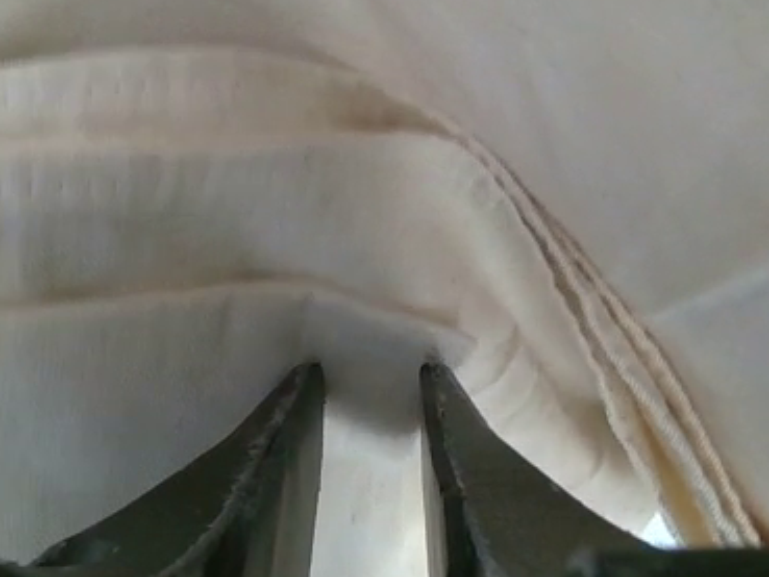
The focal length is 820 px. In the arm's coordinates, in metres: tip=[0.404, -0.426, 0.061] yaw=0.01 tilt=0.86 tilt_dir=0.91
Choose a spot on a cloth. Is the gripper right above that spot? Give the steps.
Cloth: pixel (615, 71)
Where the gripper would land: (345, 359)
Offset right in the picture ≈ 0.060 m
Offset up in the picture ≈ 0.054 m
Picture right, in the arm's axes = (cos(yaw), sin(yaw)) = (cos(0.01), sin(0.01)) = (1.000, 0.010)
Picture up, in the arm's axes = (-sin(yaw), cos(yaw)) = (-0.010, 1.000)
Move = offset right × picture right + offset up × picture up = 0.060 × (1.000, 0.010) + 0.054 × (-0.010, 1.000) = (0.059, 0.055) m
Goal = tip + move = (0.404, -0.426) + (0.059, 0.055) = (0.463, -0.371) m
Length of the move = √(0.059² + 0.055²) = 0.081 m
Lined up (within 0.02 m)? 0.081 ≥ 0.02, so no
